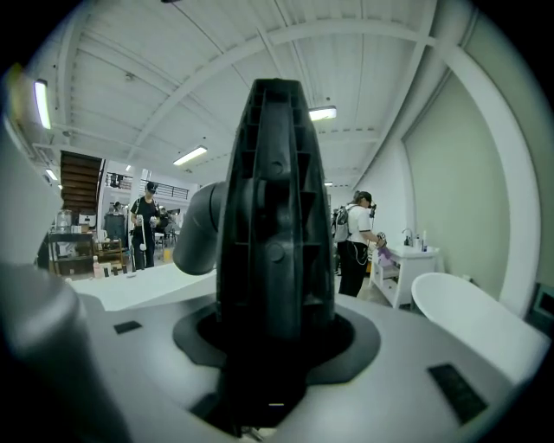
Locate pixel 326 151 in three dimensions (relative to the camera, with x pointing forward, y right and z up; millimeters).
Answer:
(2952, 1229, 1805)

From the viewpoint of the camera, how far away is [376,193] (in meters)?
2.776

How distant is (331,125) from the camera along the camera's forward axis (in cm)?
200.4

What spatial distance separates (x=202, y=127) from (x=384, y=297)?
4192 mm

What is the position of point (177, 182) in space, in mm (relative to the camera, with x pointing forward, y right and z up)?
(4470, -4162, 1694)

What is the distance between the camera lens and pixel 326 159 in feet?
11.034

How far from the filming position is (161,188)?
13.300ft

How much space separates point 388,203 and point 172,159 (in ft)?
17.668

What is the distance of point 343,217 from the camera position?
53.85 inches

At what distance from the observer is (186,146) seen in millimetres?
2430

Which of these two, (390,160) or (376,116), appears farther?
(390,160)

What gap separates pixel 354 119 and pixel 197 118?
2.727m

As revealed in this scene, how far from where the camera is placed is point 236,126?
206.6 centimetres

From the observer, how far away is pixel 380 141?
193.4 centimetres

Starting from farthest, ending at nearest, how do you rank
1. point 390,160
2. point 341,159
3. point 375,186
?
1. point 341,159
2. point 375,186
3. point 390,160

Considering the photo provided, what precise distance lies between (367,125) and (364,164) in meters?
1.539

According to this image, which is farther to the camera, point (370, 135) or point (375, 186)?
point (375, 186)

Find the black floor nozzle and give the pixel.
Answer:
(274, 217)
